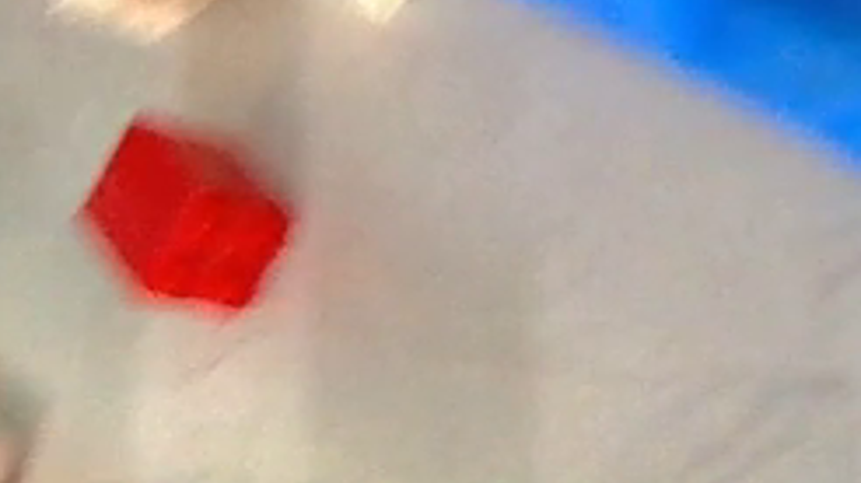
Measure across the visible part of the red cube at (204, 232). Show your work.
Real size: about 4.7 cm
Endpoints: (103, 174), (267, 268)
Size in pixels = sqrt((267 - 103)^2 + (268 - 174)^2) = 189 px
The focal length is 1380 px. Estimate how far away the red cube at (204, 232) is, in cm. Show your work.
Distance from the camera = focal length * real size / size in pixels = 1380 * 4.7 / 189 = 34.3 cm
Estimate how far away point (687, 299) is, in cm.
26.6
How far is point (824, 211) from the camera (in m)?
0.253
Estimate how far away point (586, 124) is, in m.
0.294
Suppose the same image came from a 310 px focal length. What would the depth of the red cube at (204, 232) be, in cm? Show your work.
Distance from the camera = focal length * real size / size in pixels = 310 * 4.7 / 189 = 7.7 cm
